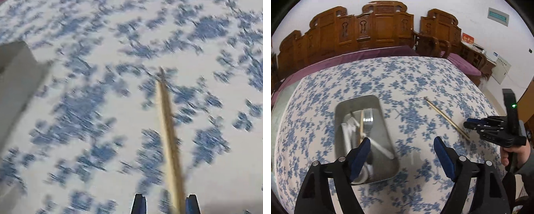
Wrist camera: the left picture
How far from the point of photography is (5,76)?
0.251 m

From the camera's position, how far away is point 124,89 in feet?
0.835

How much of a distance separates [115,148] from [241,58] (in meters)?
0.166

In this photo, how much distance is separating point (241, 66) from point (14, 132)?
26.2 centimetres

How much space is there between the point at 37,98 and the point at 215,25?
246 millimetres

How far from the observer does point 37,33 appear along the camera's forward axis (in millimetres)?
423

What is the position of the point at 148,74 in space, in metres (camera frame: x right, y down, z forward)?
(0.018, -0.035, 0.261)

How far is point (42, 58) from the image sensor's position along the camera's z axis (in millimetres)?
350

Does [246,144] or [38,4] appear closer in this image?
[246,144]

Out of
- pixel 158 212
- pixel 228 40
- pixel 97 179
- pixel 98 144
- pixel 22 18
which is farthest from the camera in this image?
pixel 22 18

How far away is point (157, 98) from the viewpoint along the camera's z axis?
23.2 cm

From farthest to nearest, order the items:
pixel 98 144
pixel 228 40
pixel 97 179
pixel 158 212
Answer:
pixel 228 40
pixel 98 144
pixel 97 179
pixel 158 212

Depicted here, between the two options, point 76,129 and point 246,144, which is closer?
point 246,144

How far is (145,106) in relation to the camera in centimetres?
23.1

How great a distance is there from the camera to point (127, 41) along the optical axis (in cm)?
31.4

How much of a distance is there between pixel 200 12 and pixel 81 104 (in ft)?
0.713

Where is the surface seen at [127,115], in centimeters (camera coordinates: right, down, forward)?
(-0.4, 0.7, 23.0)

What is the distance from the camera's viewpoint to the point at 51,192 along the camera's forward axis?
195 mm

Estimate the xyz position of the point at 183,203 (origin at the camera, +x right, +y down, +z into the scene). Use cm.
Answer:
(3.6, 6.8, 15.9)

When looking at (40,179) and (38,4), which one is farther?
(38,4)

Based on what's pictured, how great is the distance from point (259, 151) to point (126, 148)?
111 millimetres

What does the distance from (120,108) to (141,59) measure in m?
0.075

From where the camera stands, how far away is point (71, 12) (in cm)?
44.1
